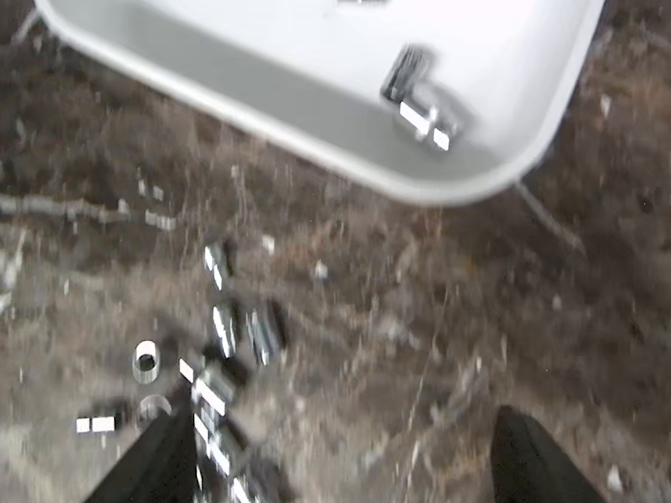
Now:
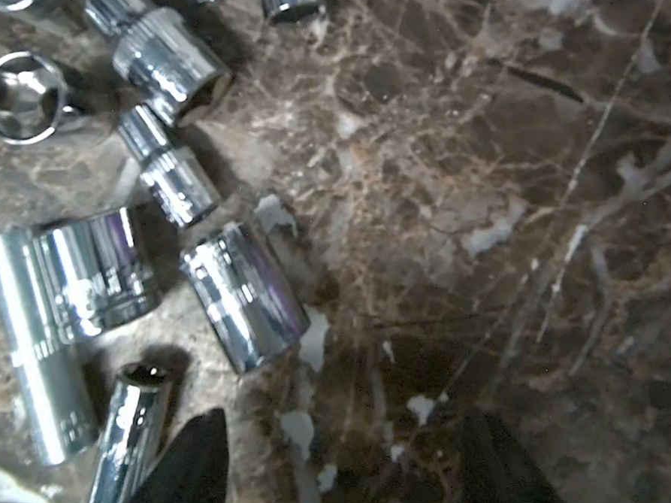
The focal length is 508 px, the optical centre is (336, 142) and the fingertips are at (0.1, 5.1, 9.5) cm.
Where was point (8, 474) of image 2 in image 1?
out of view
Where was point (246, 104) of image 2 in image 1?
[251, 399]
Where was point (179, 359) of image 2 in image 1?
out of view
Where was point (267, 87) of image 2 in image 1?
[261, 388]
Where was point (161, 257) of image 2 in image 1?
[216, 487]
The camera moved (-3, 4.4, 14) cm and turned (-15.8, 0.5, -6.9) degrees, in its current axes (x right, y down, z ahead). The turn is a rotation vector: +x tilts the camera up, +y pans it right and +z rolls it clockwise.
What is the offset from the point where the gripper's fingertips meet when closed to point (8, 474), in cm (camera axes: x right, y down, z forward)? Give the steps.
Same point in image 1: out of view, so can't triangulate
Estimated depth ≈ 11.2 cm
Right of the camera ≈ -7.3 cm
Down from the camera ≈ 6.9 cm
From the fingertips = (right, down, depth) − fingertips = (-7.3, 6.9, 11.2) − (0.1, 5.1, 9.5) = (-7.4, 1.8, 1.7) cm
Between the fingers? no
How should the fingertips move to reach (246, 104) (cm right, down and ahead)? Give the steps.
Same point in image 1: (251, 399)
Lens distortion: small, but non-square pixels can throw off triangulation
Estimated depth ≈ 11.2 cm
Right of the camera = (x − centre x) × depth ÷ focal length = (246 − 336) × 11.2 ÷ 508 = -2.0 cm
Down from the camera = (y − centre y) × depth ÷ focal length = (104 − 142) × 11.2 ÷ 508 = -0.8 cm
From the fingertips = (right, down, depth) − fingertips = (-2.0, -0.8, 11.2) − (0.1, 5.1, 9.5) = (-2.1, -5.9, 1.7) cm
Between the fingers? no
